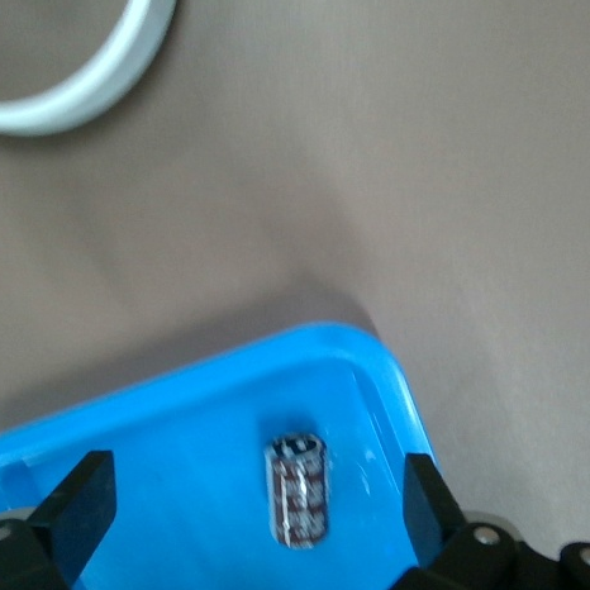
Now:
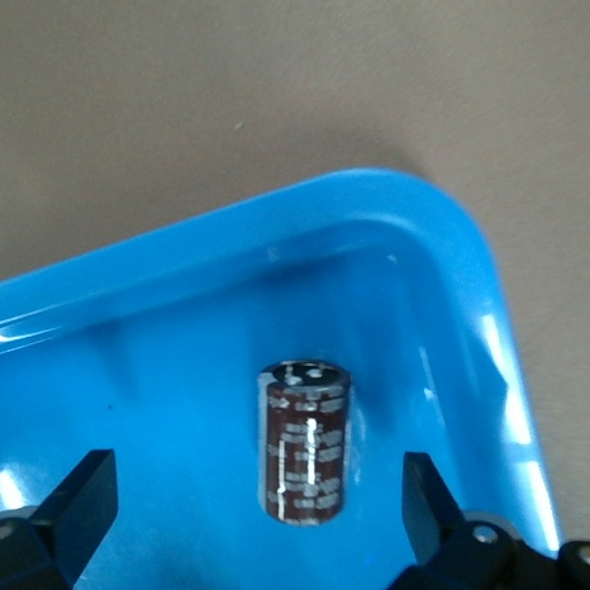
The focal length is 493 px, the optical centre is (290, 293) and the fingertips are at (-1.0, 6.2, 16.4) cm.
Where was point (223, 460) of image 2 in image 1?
[243, 507]
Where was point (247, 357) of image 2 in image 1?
[254, 439]
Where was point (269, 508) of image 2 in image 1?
[279, 538]
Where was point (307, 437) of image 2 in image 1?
[299, 488]
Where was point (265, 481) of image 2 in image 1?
[275, 520]
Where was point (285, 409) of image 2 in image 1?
[284, 471]
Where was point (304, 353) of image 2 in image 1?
[293, 434]
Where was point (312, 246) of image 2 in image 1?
[291, 369]
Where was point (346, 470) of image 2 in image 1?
[328, 509]
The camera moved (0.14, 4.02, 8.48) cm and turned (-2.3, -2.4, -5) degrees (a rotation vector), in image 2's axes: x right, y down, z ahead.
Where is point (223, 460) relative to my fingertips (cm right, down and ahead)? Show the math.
In image 1: (243, 507)
Lens distortion: small
Corrected for the turn = (243, 507) rotated by (2.3, 2.4, 5) degrees = (247, 479)
Disparity in x = 247 − 223 = 24 px
Pixels from centre = 247 − 290 = -43 px
Depth = (focal length × move right − pixels from centre × move ahead) ÷ disparity = (493 × 0.14 − (-43) × 8.48) ÷ 24 = (69.02 − (-364.64)) ÷ 24 = 433.66 ÷ 24 = 18.1 cm
Right of the camera = (x − centre x) × depth ÷ focal length = (223 − 290) × 18.1 ÷ 493 = -2.5 cm
Down from the camera = (y − centre y) × depth ÷ focal length = (460 − 293) × 18.1 ÷ 493 = 6.1 cm
Offset = (right, down, depth) − fingertips = (-2.5, 6.1, 18.1) − (-1.0, 6.2, 16.4) = (-1.5, -0.1, 1.7) cm
Between the fingers? no
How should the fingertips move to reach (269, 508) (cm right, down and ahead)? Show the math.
In image 1: (279, 538)
Lens distortion: small, but the point shifts too little to triangulate reliably
Estimated depth ≈ 16.0 cm
Right of the camera = (x − centre x) × depth ÷ focal length = (269 − 290) × 16.0 ÷ 493 = -0.7 cm
Down from the camera = (y − centre y) × depth ÷ focal length = (508 − 293) × 16.0 ÷ 493 = 7.0 cm
Offset = (right, down, depth) − fingertips = (-0.7, 7.0, 16.0) − (-1.0, 6.2, 16.4) = (0.3, 0.8, -0.4) cm
Between the fingers? yes
